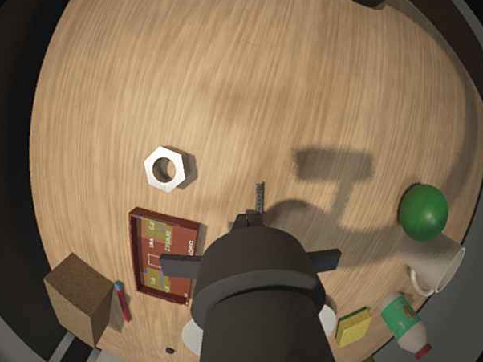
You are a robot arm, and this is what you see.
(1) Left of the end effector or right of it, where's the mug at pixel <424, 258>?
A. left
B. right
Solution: B
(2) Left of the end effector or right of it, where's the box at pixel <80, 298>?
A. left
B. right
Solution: A
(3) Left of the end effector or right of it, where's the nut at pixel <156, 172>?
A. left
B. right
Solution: A
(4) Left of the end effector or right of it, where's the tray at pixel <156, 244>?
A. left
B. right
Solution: A
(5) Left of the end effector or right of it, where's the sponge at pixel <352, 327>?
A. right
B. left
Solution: A
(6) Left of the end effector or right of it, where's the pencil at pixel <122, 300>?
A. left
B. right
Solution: A
